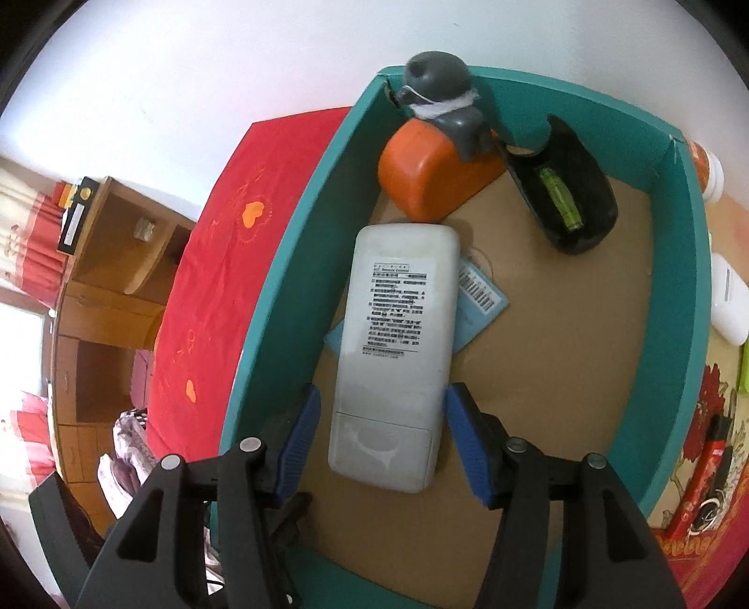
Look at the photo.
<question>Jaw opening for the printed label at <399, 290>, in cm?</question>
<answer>2.6 centimetres.</answer>
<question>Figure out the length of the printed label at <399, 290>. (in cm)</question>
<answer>4.4 centimetres.</answer>
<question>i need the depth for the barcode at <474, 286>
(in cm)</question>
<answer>13.9 centimetres.</answer>
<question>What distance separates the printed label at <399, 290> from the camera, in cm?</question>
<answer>13.3 centimetres.</answer>
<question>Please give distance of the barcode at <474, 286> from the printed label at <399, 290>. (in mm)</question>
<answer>39 millimetres.</answer>
